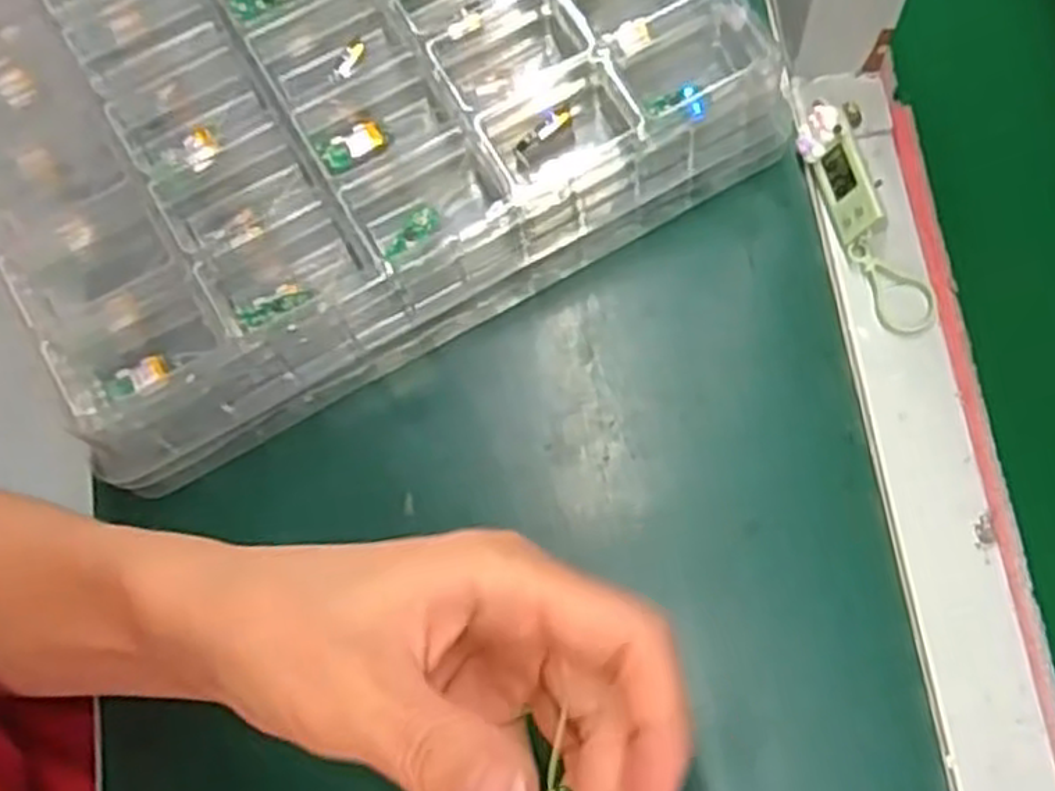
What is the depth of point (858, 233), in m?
0.377
